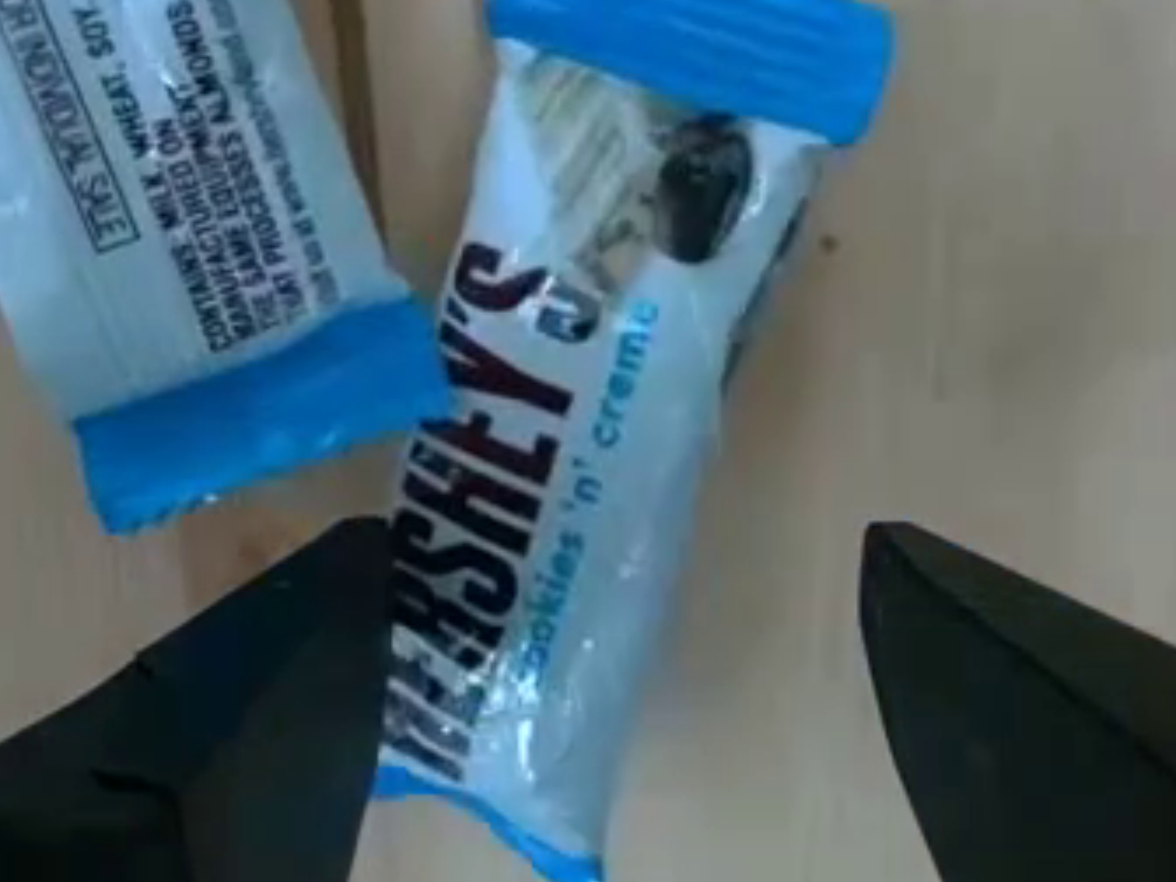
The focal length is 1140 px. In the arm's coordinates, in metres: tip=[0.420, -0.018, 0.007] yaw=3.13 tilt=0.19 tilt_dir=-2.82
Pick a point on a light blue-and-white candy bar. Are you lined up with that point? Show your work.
Light blue-and-white candy bar: at (589, 435)
Going straight down, the gripper lands at: (633, 568)
Gap right in the picture ≈ -0.005 m
Gap up in the picture ≈ 0.015 m
Picture right, in the arm's axes = (cos(yaw), sin(yaw)) = (cos(3.13), sin(3.13)) = (-1.000, 0.012)
Picture up, in the arm's axes = (-sin(yaw), cos(yaw)) = (-0.012, -1.000)
Move = gap right · picture right + gap up · picture up = -0.005 · (-1.000, 0.012) + 0.015 · (-0.012, -1.000) = (0.005, -0.015) m
Goal = tip + move = (0.420, -0.018) + (0.005, -0.015) = (0.425, -0.033) m
Distance to move = √(0.005² + (-0.015)²) = 0.016 m
Lined up (within 0.02 m)? 0.016 < 0.02, so yes
